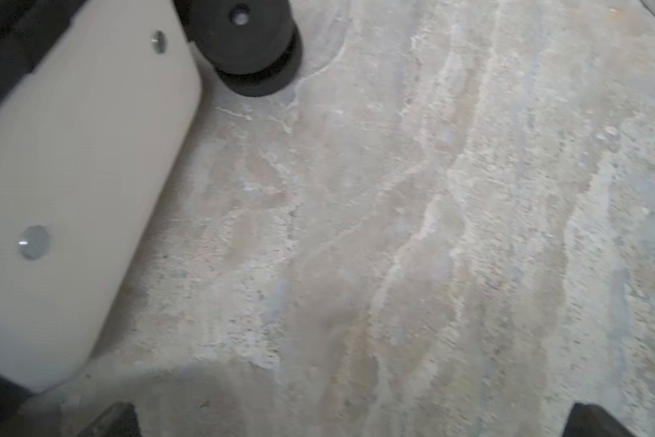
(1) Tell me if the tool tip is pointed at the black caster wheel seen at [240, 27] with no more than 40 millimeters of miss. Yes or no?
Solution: no
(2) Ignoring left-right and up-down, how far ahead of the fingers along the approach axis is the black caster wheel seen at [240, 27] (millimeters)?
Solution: 180 millimeters
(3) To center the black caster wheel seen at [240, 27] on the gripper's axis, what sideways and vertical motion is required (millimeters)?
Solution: left 64 millimeters / up 43 millimeters
